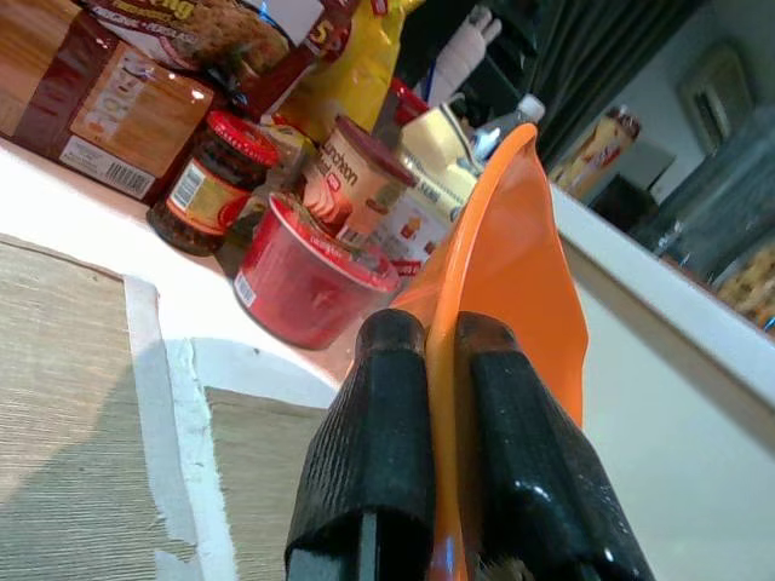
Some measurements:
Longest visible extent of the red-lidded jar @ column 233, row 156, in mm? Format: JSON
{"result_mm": 119}
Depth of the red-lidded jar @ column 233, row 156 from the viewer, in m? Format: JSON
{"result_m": 0.379}
